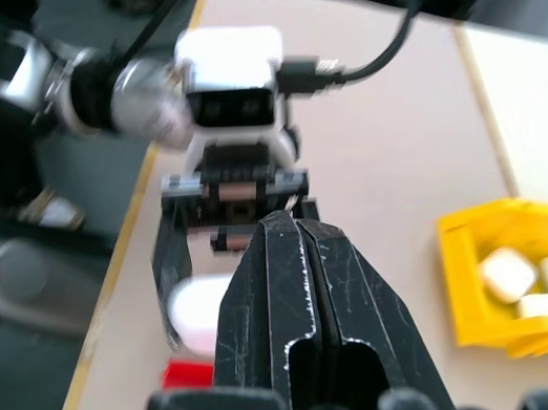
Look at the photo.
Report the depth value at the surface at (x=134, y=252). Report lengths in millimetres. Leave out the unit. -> 357
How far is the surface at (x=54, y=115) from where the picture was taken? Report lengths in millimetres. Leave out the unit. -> 316
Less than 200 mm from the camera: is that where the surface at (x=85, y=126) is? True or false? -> False.
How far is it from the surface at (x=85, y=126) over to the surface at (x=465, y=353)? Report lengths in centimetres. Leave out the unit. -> 36.8
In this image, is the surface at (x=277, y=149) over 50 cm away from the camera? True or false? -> False.
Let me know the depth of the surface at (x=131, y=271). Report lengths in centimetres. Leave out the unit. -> 34.7
